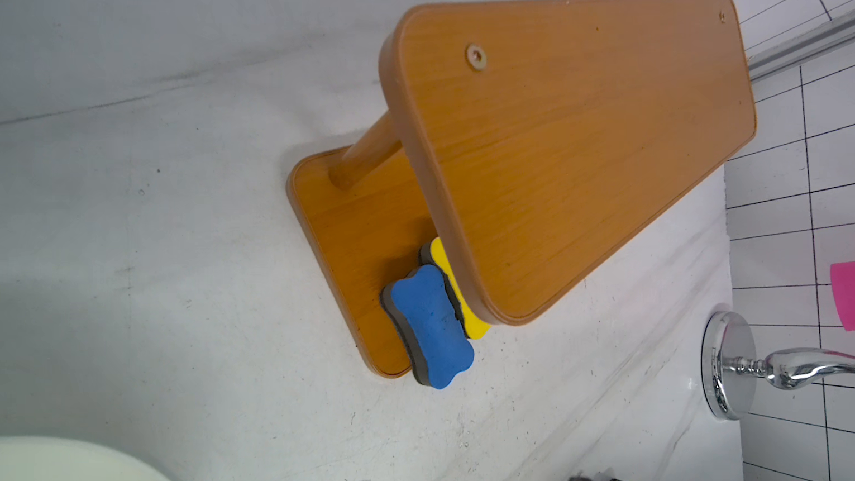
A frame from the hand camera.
Operator: What's the real length of the blue eraser, longest dimension, in inches?
Robot: 2.7 inches
Operator: is the blue eraser thinner than 0.8 inches across
Reply YES or NO.
Robot: NO
Operator: Tell me the distance from the camera to the blue eraser. I need it in inches.
Robot: 9.1 inches
